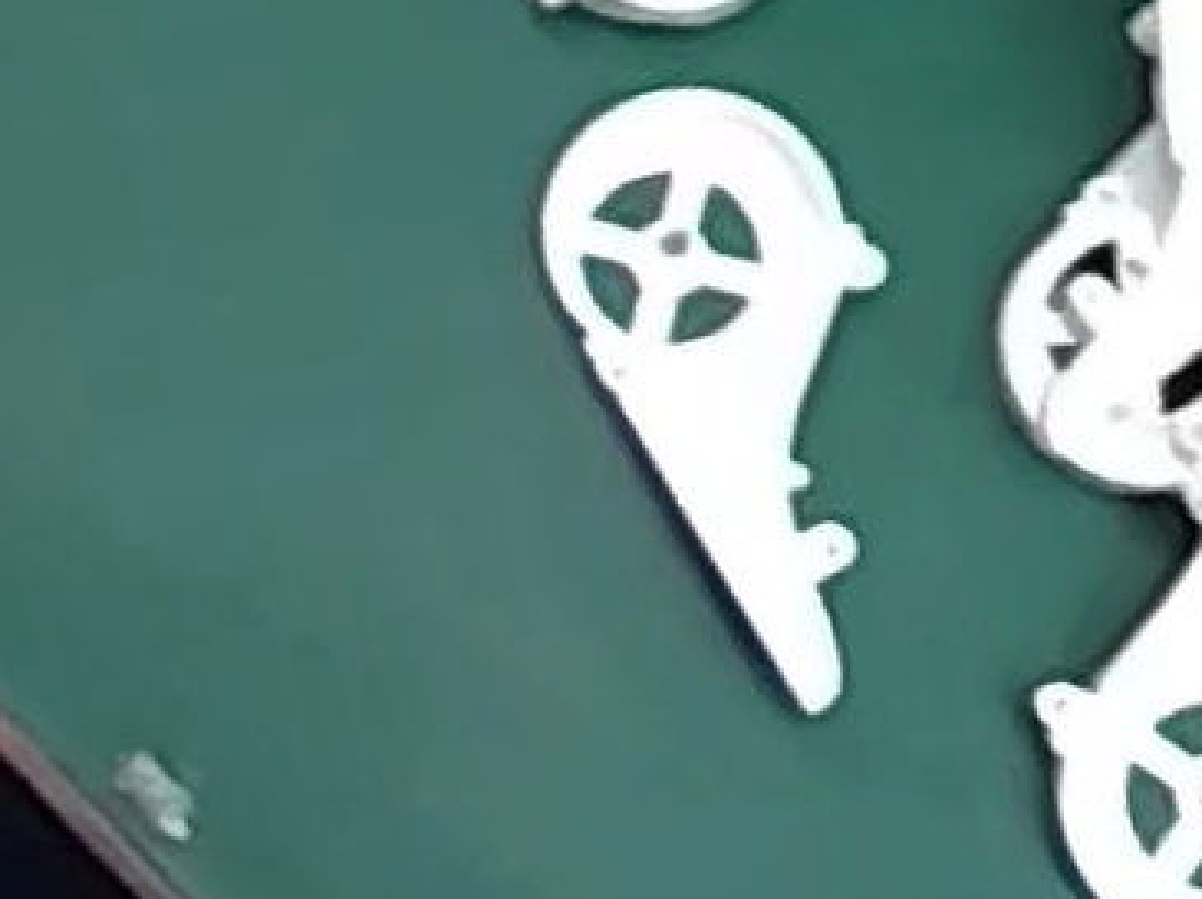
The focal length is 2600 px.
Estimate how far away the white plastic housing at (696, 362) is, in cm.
39.3
